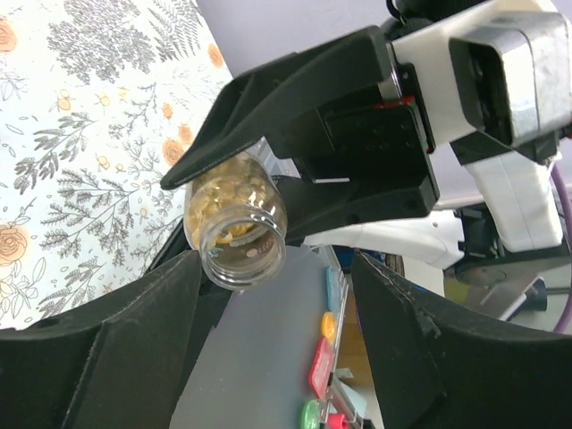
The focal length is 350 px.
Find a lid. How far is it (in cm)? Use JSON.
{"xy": [328, 321], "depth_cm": 81.0}
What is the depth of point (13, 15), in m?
0.294
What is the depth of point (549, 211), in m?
0.335
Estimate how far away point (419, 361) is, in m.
0.077
